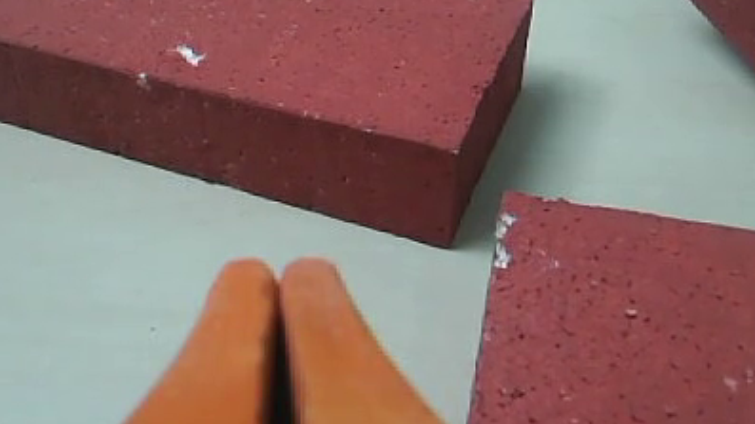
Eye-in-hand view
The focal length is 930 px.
Operator: how much left or right till im lined up with the brick located at column 348, row 90
A rough figure will do. Use a full sentence.
Robot: For the fingers to line up with the brick located at column 348, row 90, the hand should shift 0.03 metres to the right.
